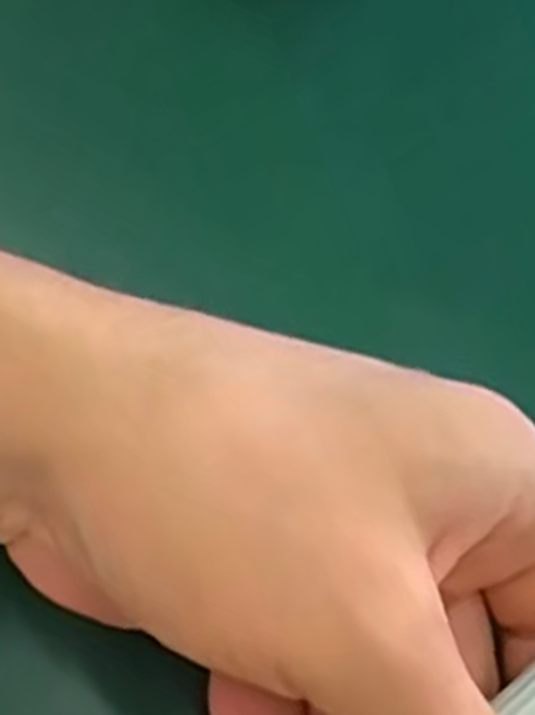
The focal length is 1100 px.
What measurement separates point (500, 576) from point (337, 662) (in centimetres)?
6.0

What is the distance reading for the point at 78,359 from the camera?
0.179 meters

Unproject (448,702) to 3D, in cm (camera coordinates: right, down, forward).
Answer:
(2.8, 5.3, 17.2)

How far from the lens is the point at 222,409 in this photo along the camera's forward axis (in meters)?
0.175

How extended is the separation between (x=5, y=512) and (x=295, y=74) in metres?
0.182

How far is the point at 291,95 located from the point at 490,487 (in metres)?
0.172

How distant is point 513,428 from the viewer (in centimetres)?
20.2

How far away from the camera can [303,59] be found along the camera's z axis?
0.331 metres

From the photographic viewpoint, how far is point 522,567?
21.4cm

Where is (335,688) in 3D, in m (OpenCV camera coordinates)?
(0.010, 0.050, 0.167)

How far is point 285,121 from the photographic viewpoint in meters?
0.327

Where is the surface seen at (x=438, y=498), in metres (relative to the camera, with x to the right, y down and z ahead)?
(0.028, 0.023, 0.183)

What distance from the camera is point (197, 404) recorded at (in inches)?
6.88

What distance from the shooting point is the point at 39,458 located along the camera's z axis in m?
0.180

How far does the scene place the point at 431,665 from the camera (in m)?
0.170
